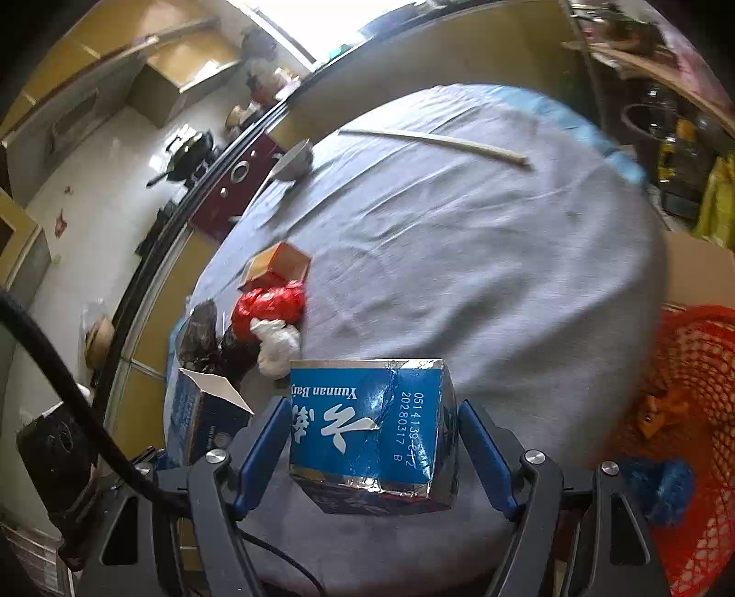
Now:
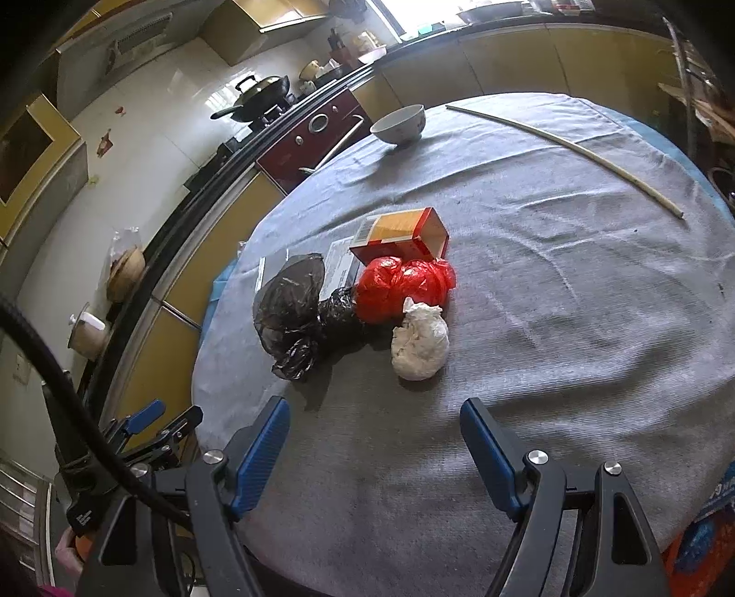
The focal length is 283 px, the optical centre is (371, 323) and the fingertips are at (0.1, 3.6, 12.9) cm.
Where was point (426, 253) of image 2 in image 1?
[282, 279]
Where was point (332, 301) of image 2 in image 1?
[227, 332]
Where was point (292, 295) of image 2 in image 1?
[198, 333]
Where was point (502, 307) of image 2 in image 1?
[338, 307]
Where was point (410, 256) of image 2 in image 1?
[269, 285]
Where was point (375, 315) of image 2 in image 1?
[246, 336]
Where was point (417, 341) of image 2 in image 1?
[266, 349]
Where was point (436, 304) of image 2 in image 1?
[283, 318]
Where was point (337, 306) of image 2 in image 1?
[229, 335]
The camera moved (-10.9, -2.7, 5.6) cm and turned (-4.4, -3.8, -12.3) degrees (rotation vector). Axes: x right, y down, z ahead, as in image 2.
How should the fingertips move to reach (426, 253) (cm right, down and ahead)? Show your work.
Same point in image 1: (282, 279)
Lens distortion: small
With the camera's turn undone = (282, 279) rotated by (4.4, 3.8, 12.3) degrees = (314, 241)
Disparity in x = 314 - 426 = -112 px
Pixels from centre = 314 - 371 = -57 px
Depth = (focal length * move right - pixels from centre * move ahead) / disparity = (283 * (-10.9) - (-57) * 5.6) / (-112) = (-3084.7 - (-319.2)) / (-112) = -2765.5 / (-112) = 24.7 cm
Right of the camera ≈ 5.0 cm
Down from the camera ≈ -6.4 cm
Offset = (right, down, depth) - fingertips = (5.0, -6.4, 24.7) - (0.1, 3.6, 12.9) = (4.9, -10.0, 11.8) cm
Between the fingers? no
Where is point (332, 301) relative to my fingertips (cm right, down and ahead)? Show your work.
Same point in image 1: (227, 332)
Lens distortion: too large to triangulate
Estimated depth ≈ 25.1 cm
Right of the camera = (x - centre x) * depth / focal length = (332 - 371) * 25.1 / 283 = -3.5 cm
Down from the camera = (y - centre y) * depth / focal length = (301 - 323) * 25.1 / 283 = -2.0 cm
Offset = (right, down, depth) - fingertips = (-3.5, -2.0, 25.1) - (0.1, 3.6, 12.9) = (-3.6, -5.6, 12.2) cm
Between the fingers? no
